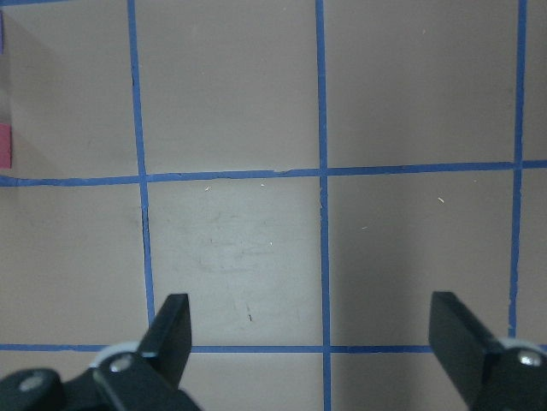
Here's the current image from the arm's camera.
[request] Compute the depth of point (422, 244) in camera coordinates. Roughly is fine.
[reply] 51 cm or so.
[request] depth from camera for point (49, 271)
Roughly is fine.
[reply] Around 55 cm.
[request] Checking: how far is point (61, 120) from point (49, 271)? Roughly is fine.
[reply] Around 21 cm, point to point.
